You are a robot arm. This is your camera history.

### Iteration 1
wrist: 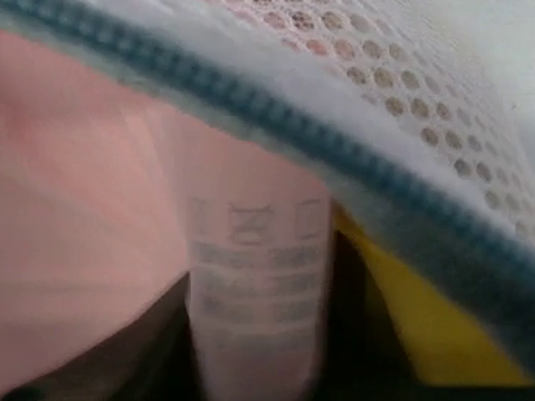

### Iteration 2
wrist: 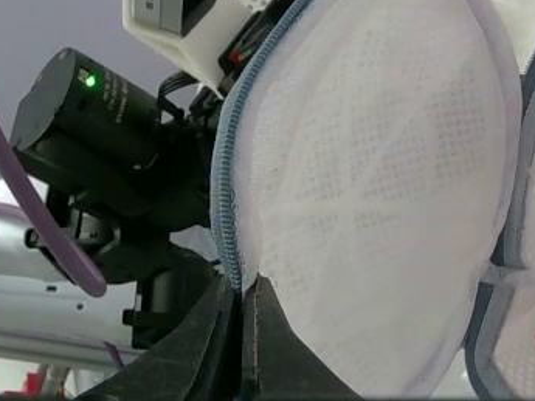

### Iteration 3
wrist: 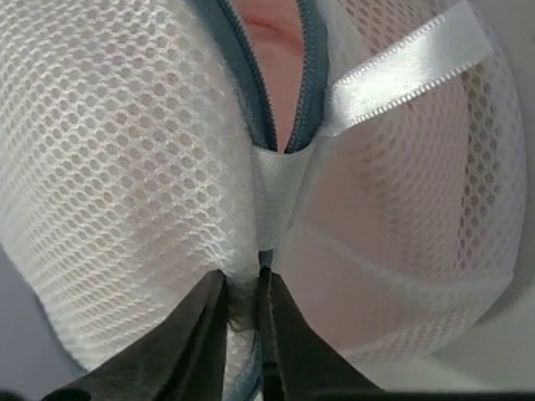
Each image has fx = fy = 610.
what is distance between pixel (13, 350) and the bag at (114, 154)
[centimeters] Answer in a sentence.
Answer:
My estimate is 69.3 centimetres.
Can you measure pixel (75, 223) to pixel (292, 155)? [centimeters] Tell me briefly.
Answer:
About 6.5 centimetres.
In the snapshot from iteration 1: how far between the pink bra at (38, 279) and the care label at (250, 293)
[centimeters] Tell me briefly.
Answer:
approx 12.1 centimetres
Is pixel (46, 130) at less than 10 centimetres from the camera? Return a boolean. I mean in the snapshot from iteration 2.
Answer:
false
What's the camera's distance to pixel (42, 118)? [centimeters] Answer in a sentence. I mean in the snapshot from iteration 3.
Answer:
Its depth is about 15.3 centimetres.
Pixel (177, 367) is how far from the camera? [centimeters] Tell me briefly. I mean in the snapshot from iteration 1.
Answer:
Roughly 10.5 centimetres.
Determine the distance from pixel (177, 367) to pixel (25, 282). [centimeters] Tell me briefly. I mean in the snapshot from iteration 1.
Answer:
Approximately 10.4 centimetres.
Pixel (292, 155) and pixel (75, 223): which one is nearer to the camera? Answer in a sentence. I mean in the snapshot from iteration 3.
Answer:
Pixel (292, 155) is closer.
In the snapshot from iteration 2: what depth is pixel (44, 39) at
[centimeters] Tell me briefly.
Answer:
Roughly 69.0 centimetres from the viewpoint.
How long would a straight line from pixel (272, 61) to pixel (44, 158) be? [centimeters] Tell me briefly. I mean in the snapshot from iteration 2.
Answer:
Best guess: 18.6 centimetres.
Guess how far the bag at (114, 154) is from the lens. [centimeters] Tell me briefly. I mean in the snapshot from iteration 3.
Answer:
Roughly 14.2 centimetres.
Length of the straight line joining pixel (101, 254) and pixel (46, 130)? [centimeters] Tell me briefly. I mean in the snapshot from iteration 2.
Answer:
Roughly 9.6 centimetres.
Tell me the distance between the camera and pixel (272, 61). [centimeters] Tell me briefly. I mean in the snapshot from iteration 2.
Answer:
Maybe 14.3 centimetres.
